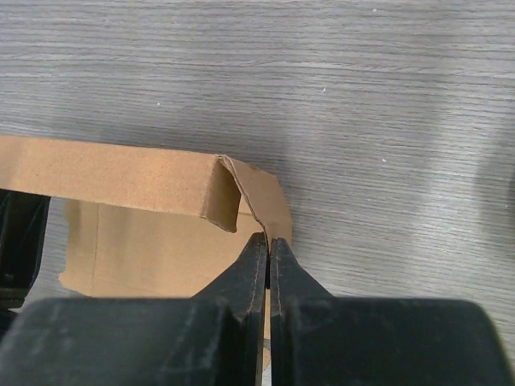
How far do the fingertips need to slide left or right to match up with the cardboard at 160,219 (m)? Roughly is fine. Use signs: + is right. -0.07
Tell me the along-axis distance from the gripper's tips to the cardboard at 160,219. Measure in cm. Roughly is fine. 5
